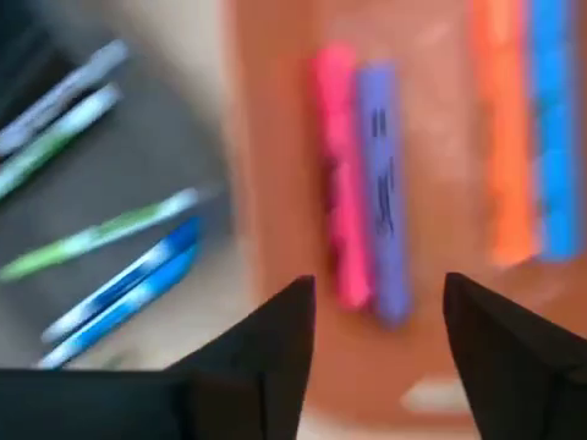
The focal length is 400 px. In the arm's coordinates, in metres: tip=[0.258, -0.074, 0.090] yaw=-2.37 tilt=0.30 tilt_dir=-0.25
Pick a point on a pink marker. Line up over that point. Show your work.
Pink marker: pixel (339, 171)
Where the gripper would land: (388, 240)
Error right in the image ~ -0.024 m
Error up in the image ~ 0.033 m
Image right, in the arm's axes = (cos(yaw), sin(yaw)) = (cos(-2.37), sin(-2.37)) = (-0.717, -0.697)
Image up, in the arm's axes = (-sin(yaw), cos(yaw)) = (0.697, -0.717)
Move = error right * image right + error up * image up = -0.024 * (-0.717, -0.697) + 0.033 * (0.697, -0.717) = (0.040, -0.007) m
Goal = tip + move = (0.258, -0.074) + (0.040, -0.007) = (0.298, -0.081) m
Length of the move = sqrt(0.040**2 + (-0.007)**2) = 0.041 m
Lined up before the move (within 0.02 m)? 0.041 >= 0.02, so no
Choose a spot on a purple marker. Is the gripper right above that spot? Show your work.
Purple marker: pixel (380, 183)
Where the gripper would land: (388, 240)
Error right in the image ~ -0.004 m
Error up in the image ~ 0.028 m
Image right, in the arm's axes = (cos(yaw), sin(yaw)) = (cos(-2.37), sin(-2.37)) = (-0.717, -0.697)
Image up, in the arm's axes = (-sin(yaw), cos(yaw)) = (0.697, -0.717)
Move = error right * image right + error up * image up = -0.004 * (-0.717, -0.697) + 0.028 * (0.697, -0.717) = (0.022, -0.017) m
Goal = tip + move = (0.258, -0.074) + (0.022, -0.017) = (0.280, -0.091) m
Length of the move = sqrt(0.022**2 + (-0.017)**2) = 0.028 m
Lined up (within 0.02 m)? 0.028 >= 0.02, so no
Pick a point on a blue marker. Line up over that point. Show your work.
Blue marker: pixel (553, 122)
Where the gripper would land: (388, 240)
Error right in the image ~ 0.076 m
Error up in the image ~ 0.056 m
Image right, in the arm's axes = (cos(yaw), sin(yaw)) = (cos(-2.37), sin(-2.37)) = (-0.717, -0.697)
Image up, in the arm's axes = (-sin(yaw), cos(yaw)) = (0.697, -0.717)
Move = error right * image right + error up * image up = 0.076 * (-0.717, -0.697) + 0.056 * (0.697, -0.717) = (-0.015, -0.093) m
Goal = tip + move = (0.258, -0.074) + (-0.015, -0.093) = (0.243, -0.167) m
Length of the move = sqrt((-0.015)**2 + (-0.093)**2) = 0.094 m
Lined up before the move (within 0.02 m)? 0.094 >= 0.02, so no
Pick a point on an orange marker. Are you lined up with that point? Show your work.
Orange marker: pixel (498, 122)
Where the gripper would land: (388, 240)
Error right in the image ~ 0.051 m
Error up in the image ~ 0.057 m
Image right, in the arm's axes = (cos(yaw), sin(yaw)) = (cos(-2.37), sin(-2.37)) = (-0.717, -0.697)
Image up, in the arm's axes = (-sin(yaw), cos(yaw)) = (0.697, -0.717)
Move = error right * image right + error up * image up = 0.051 * (-0.717, -0.697) + 0.057 * (0.697, -0.717) = (0.003, -0.076) m
Goal = tip + move = (0.258, -0.074) + (0.003, -0.076) = (0.261, -0.150) m
Length of the move = sqrt(0.003**2 + (-0.076)**2) = 0.076 m
Lined up (within 0.02 m)? 0.076 >= 0.02, so no
